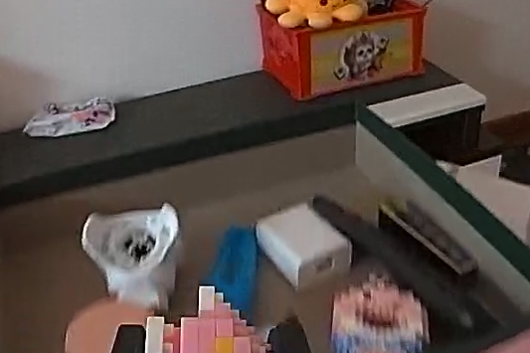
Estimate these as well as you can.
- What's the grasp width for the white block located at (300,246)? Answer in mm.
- About 54 mm, judging by the image.
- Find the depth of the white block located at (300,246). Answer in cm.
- It's roughly 36.2 cm from the lens.
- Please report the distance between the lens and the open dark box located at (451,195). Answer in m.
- Around 0.351 m.
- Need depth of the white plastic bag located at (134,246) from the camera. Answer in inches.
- Depth: 13.8 in.
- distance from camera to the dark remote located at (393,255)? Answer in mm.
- 335 mm, roughly.
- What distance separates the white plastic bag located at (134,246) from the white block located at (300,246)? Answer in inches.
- ~3.9 in
